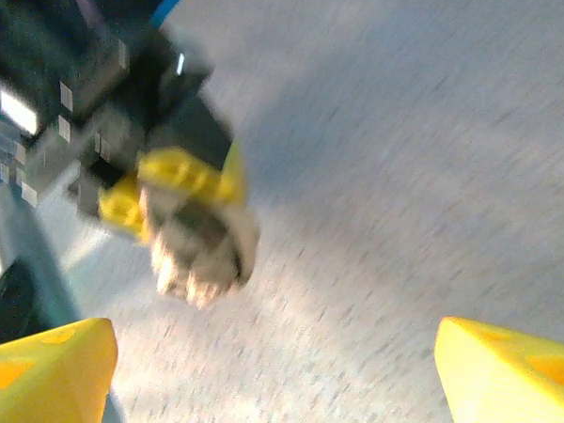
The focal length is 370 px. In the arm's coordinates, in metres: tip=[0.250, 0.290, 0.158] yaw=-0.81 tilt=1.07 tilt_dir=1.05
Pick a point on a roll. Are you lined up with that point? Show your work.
Roll: pixel (198, 244)
Where the gripper would land if lowered vertically: (401, 382)
Offset right in the image ~ -0.057 m
Offset up in the image ~ 0.052 m
Image right, in the arm's axes = (cos(yaw), sin(yaw)) = (cos(-0.81), sin(-0.81)) = (0.689, -0.724)
Image up, in the arm's axes = (-sin(yaw), cos(yaw)) = (0.724, 0.689)
Move = offset right * image right + offset up * image up = -0.057 * (0.689, -0.724) + 0.052 * (0.724, 0.689) = (-0.002, 0.077) m
New position = tip + move = (0.250, 0.290) + (-0.002, 0.077) = (0.248, 0.367) m
Length of the move = sqrt((-0.002)**2 + 0.077**2) = 0.077 m
Lined up (within 0.02 m)? 0.077 >= 0.02, so no
